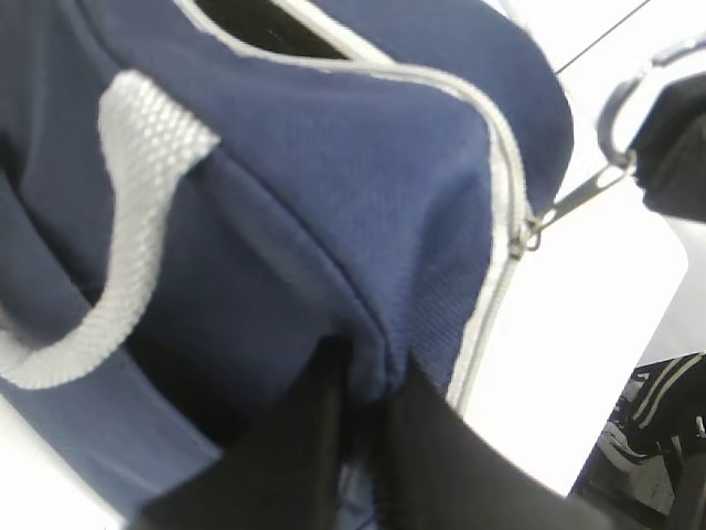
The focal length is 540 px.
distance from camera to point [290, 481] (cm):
6
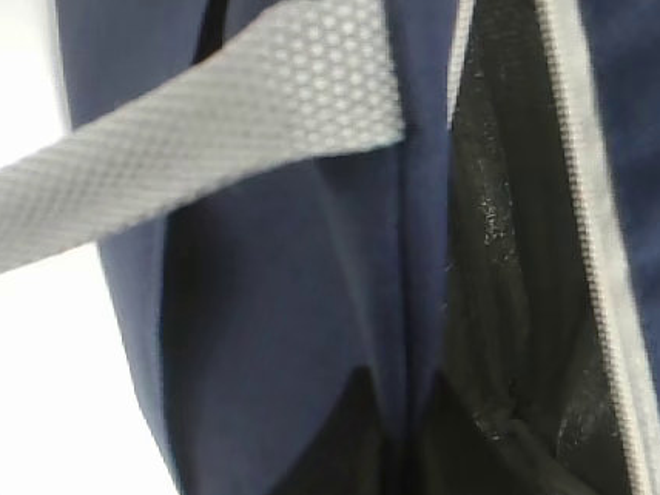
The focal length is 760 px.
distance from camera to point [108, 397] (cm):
30
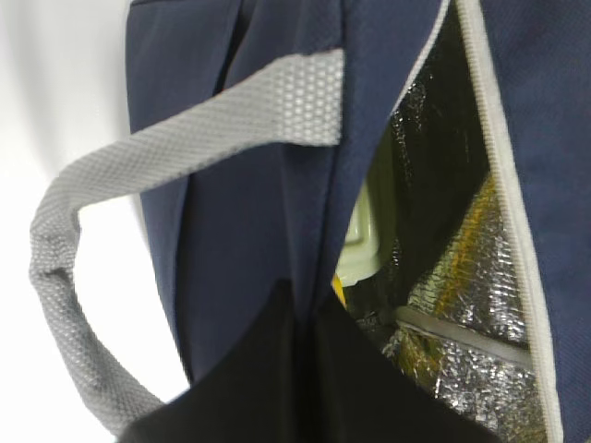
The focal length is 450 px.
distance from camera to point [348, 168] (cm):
10
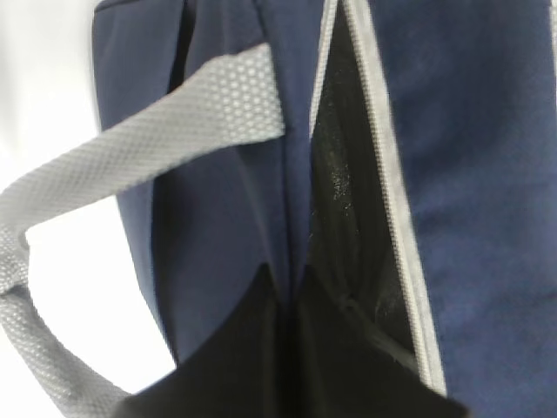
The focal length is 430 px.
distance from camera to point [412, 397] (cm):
6
